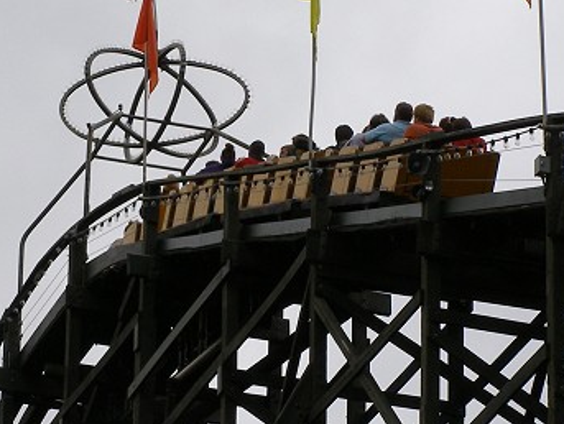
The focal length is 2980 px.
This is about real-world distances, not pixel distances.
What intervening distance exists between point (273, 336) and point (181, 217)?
1.72 meters

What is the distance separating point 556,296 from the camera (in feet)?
90.3

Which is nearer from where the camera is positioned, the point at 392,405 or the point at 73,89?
the point at 392,405

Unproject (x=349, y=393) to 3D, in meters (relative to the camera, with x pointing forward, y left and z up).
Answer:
(31.41, -0.71, -1.92)

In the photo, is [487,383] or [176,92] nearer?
[487,383]

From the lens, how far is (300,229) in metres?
31.2

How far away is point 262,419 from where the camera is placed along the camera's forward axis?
32.6 metres

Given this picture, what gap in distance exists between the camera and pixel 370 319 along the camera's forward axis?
99.8 feet

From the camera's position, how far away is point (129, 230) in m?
35.2

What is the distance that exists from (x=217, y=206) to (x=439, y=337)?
157 inches

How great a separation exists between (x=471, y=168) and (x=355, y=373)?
2389mm

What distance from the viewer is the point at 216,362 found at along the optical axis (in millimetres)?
32375

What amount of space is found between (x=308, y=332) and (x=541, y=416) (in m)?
3.11

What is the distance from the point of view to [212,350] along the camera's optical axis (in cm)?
3303

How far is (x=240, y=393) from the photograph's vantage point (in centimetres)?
3237

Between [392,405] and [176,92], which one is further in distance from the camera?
[176,92]

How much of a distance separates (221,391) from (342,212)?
278 cm

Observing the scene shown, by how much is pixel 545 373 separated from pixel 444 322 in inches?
47.8

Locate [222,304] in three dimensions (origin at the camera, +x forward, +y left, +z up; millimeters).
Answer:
(32699, 650, -1020)

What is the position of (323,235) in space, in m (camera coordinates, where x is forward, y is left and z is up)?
(30.73, -0.42, -0.25)

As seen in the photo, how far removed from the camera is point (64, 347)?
3750cm
